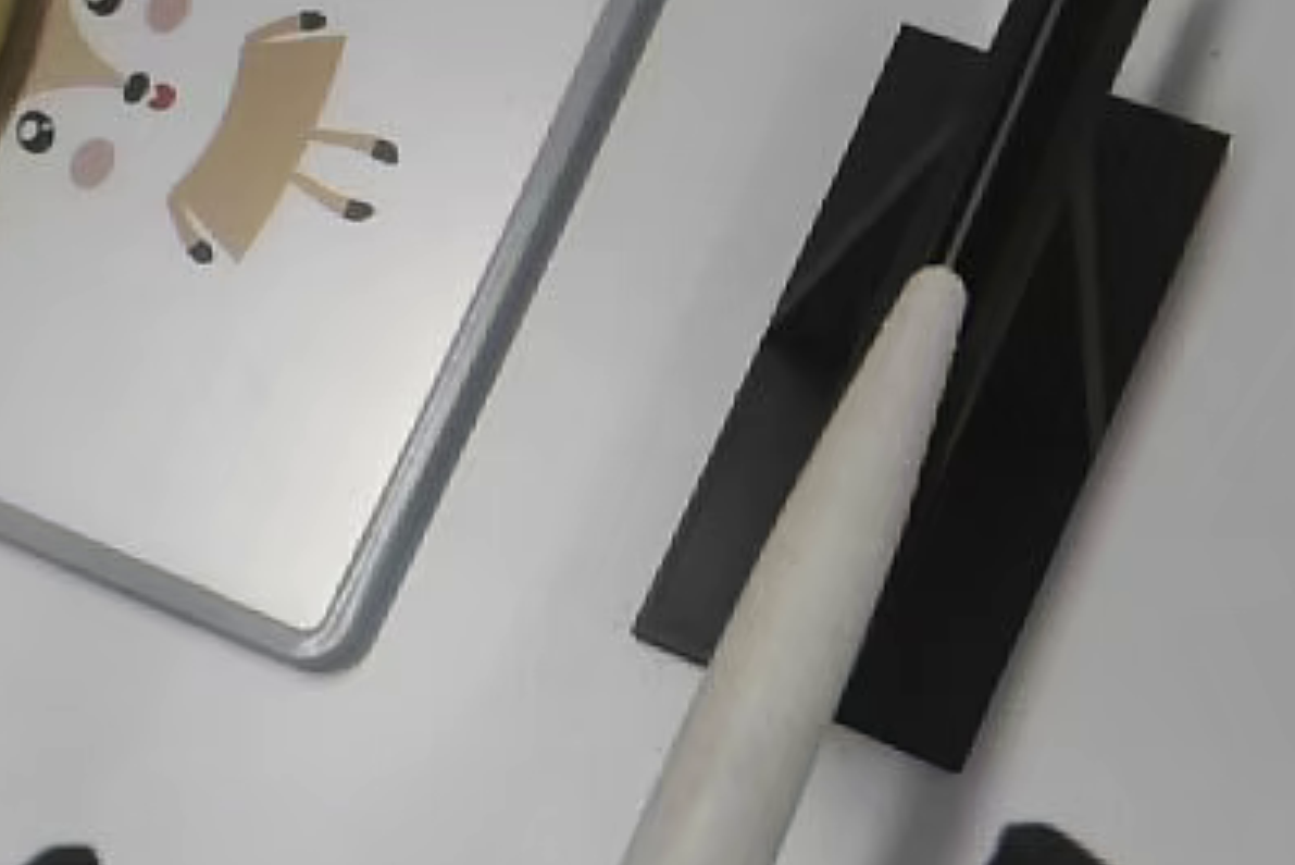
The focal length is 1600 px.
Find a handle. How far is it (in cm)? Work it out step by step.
Position in the image: (712, 827)
Edges: (705, 676), (826, 725)
Size in the image = √((826 - 705)² + (725 - 676)²) = 131 px
True size ≈ 1.8 cm
Depth = focal length · true size / size in the image = 1600 · 1.8 / 131 = 22.0 cm
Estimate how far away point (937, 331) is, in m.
0.230
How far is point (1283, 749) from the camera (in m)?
0.346
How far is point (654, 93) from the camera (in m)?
0.384
